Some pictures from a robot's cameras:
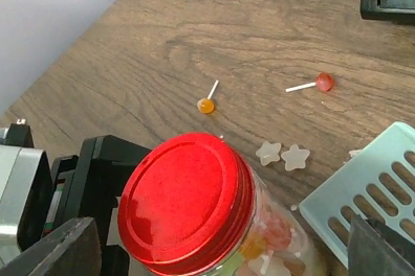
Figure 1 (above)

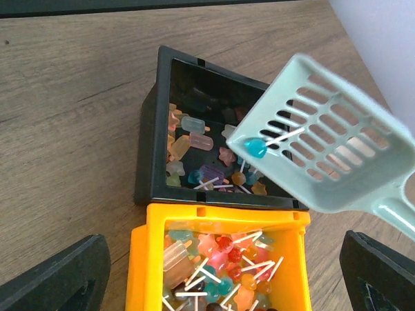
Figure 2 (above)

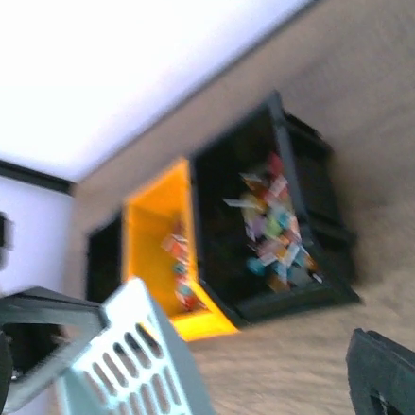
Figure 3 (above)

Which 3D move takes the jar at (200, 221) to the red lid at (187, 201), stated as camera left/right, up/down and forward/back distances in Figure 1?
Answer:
Left: 0.6 centimetres, up: 0.5 centimetres, forward: 1.0 centimetres.
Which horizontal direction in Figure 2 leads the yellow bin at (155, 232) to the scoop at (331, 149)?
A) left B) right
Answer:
B
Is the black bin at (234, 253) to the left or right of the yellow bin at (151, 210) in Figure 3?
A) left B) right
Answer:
B
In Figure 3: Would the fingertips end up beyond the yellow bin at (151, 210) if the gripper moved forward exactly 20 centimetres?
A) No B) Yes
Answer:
A
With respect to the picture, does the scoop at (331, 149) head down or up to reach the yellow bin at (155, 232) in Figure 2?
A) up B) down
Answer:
B
